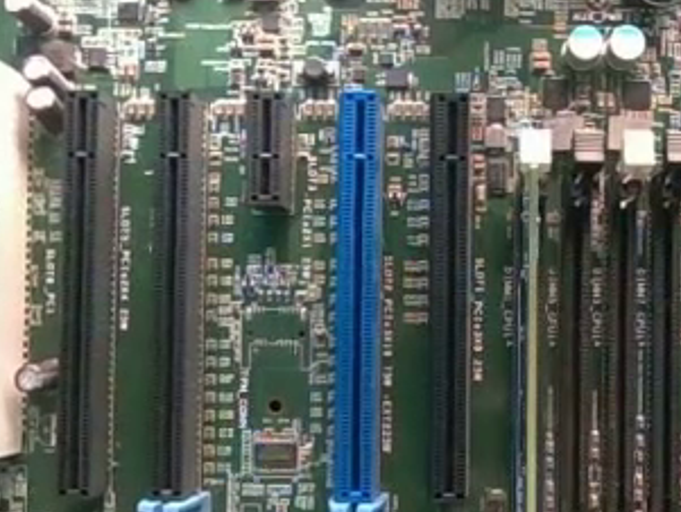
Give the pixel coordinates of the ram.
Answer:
(532,436)

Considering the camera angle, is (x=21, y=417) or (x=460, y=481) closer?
(x=460, y=481)

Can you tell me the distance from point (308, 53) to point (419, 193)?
0.137ft

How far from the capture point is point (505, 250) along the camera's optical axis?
0.203m

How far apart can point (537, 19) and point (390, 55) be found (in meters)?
0.035

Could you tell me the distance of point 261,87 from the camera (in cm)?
21.5

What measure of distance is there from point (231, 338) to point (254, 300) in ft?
0.033

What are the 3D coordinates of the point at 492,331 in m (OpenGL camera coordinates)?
(0.035, -0.017, -0.202)

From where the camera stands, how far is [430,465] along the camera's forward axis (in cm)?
19.9

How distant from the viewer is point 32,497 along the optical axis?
8.42 inches

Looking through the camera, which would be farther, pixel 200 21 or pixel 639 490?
pixel 200 21

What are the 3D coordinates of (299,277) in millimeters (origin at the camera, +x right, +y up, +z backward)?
(-9, -5, -209)

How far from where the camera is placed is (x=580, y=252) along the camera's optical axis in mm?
198

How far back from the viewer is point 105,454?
0.209m

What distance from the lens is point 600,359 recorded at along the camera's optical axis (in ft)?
0.641

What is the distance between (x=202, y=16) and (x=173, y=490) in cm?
10.8

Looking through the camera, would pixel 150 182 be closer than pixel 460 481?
No

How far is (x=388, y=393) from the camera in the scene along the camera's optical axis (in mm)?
204
